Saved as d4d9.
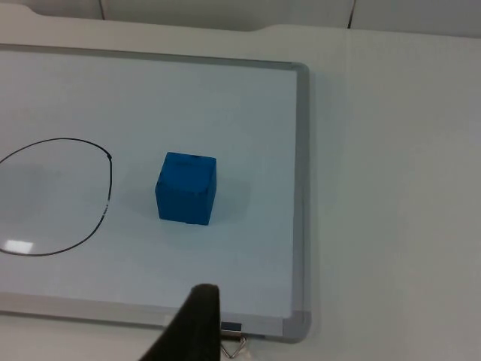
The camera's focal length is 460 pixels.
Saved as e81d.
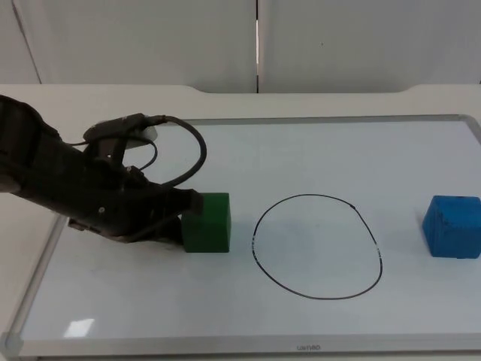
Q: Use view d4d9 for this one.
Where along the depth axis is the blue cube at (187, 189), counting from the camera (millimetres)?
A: 417 mm.
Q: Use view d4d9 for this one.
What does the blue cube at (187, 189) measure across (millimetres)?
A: 59 mm.
